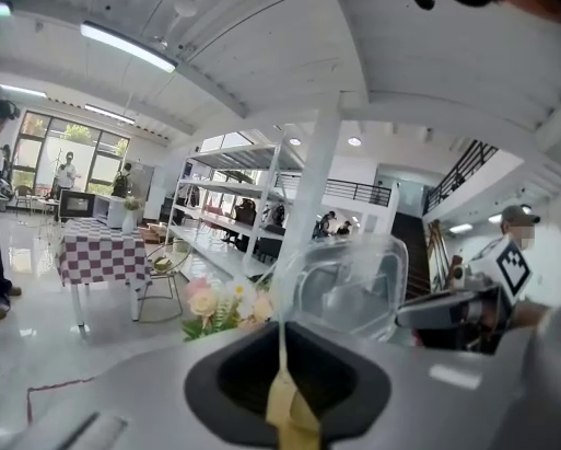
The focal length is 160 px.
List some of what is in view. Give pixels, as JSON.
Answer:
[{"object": "container", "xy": [350, 289]}]

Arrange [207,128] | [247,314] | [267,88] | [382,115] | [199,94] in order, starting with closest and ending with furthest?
[247,314]
[382,115]
[267,88]
[199,94]
[207,128]

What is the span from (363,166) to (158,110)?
787.7 centimetres

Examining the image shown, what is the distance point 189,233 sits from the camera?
2447mm

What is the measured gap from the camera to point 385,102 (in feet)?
4.57

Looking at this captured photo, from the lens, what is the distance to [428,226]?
4448 mm

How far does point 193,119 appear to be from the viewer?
3.12 m

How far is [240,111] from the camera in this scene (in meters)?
2.40

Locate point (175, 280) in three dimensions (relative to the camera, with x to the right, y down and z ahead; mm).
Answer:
(-1477, 762, 1996)

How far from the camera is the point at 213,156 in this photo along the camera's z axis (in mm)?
2141

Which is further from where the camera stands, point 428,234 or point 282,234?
point 428,234

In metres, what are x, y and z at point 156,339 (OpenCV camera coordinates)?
(-1.023, 0.925, 0.972)

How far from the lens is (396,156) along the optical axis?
235.39 inches

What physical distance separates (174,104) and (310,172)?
3097 millimetres

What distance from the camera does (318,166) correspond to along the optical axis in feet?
5.48

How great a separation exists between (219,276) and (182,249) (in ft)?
3.79

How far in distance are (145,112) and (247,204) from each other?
3058mm

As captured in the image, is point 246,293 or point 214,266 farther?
point 214,266
